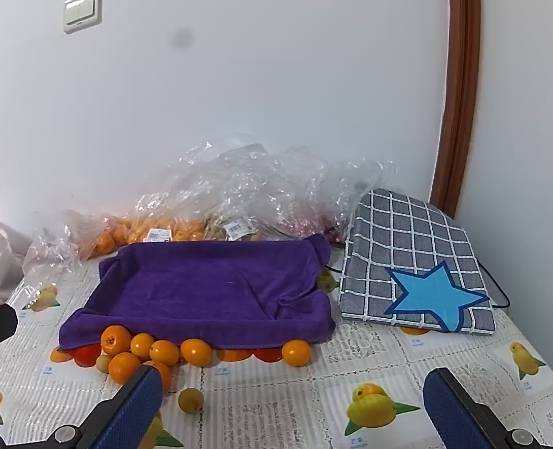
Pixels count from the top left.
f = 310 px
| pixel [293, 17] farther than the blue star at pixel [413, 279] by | 9.1 cm. |
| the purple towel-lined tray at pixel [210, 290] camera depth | 45.6 cm. |
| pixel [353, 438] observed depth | 23.8 cm. |
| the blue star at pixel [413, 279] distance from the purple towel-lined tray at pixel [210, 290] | 31.3 cm. |
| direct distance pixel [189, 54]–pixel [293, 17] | 21.6 cm. |
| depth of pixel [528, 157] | 43.1 cm. |
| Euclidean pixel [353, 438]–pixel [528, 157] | 55.4 cm. |
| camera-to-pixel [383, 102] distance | 62.4 cm. |
